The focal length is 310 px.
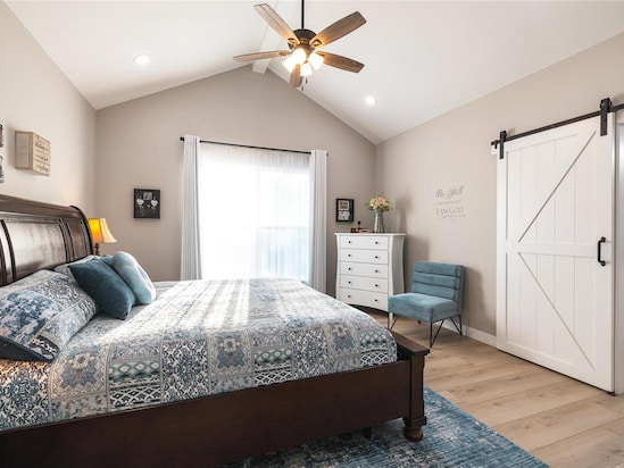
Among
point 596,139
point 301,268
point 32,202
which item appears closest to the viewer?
point 32,202

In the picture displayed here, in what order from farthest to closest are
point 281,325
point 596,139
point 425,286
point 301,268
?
point 301,268
point 425,286
point 596,139
point 281,325

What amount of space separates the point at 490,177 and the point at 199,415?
11.2 feet

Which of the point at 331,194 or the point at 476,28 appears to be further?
the point at 331,194

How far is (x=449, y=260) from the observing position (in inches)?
150

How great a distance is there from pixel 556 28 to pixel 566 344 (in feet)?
8.46

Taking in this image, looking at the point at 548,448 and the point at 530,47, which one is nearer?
the point at 548,448

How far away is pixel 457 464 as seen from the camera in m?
1.61

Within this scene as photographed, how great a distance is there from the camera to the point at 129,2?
228 centimetres

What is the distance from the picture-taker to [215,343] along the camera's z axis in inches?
57.8

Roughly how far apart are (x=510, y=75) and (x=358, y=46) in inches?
61.1

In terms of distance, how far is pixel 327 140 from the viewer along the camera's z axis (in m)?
4.80

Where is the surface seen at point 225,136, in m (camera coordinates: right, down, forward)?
(-1.20, -1.33, 4.18)

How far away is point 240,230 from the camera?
4263 mm

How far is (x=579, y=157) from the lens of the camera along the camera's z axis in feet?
8.31

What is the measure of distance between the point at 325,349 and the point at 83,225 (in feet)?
8.69

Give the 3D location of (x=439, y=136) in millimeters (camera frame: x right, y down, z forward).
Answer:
(1622, -1243, 3954)

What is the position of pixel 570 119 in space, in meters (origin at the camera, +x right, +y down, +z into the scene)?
(2.14, -0.95, 2.59)

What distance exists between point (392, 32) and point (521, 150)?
170 centimetres

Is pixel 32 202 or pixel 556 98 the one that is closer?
pixel 32 202

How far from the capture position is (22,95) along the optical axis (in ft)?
6.87

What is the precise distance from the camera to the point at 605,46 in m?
2.42

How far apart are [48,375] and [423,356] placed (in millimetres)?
1822
